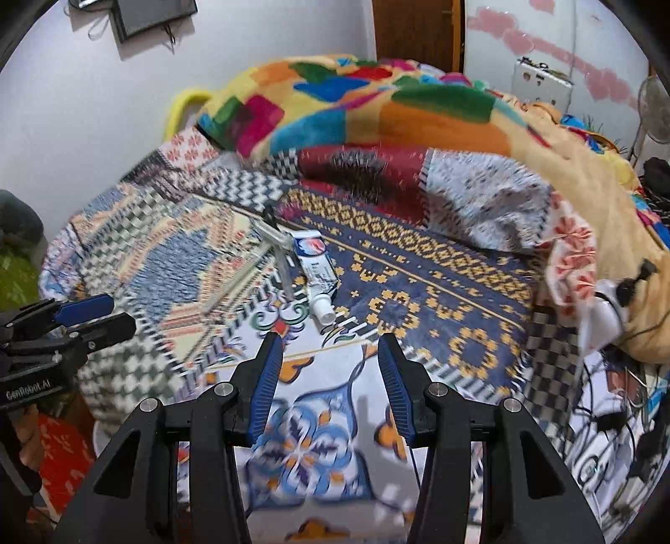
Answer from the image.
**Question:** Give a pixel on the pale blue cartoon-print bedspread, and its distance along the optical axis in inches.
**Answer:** This photo doesn't show any pale blue cartoon-print bedspread.

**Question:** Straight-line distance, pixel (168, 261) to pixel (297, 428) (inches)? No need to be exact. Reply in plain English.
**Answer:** I get 9in.

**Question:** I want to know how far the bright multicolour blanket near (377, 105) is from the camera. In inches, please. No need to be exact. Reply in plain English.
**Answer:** Maybe 12in.

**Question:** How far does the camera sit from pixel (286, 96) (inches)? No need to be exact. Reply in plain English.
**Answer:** About 19in from the camera.

